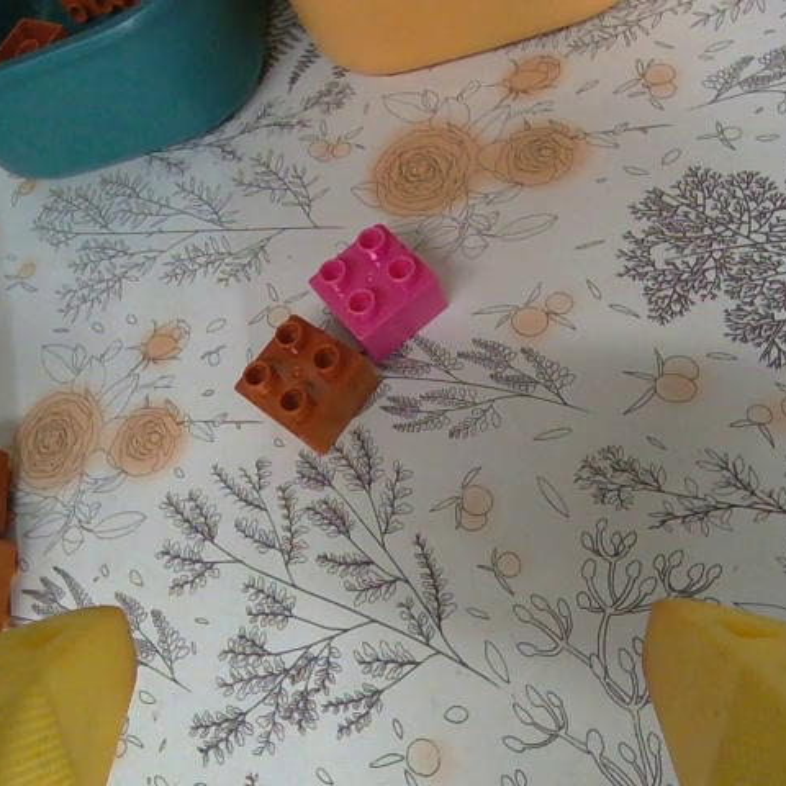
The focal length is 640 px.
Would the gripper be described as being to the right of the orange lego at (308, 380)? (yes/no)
yes
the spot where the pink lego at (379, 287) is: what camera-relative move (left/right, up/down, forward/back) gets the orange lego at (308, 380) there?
right: 0.022 metres, up: 0.030 metres and forward: 0.005 metres
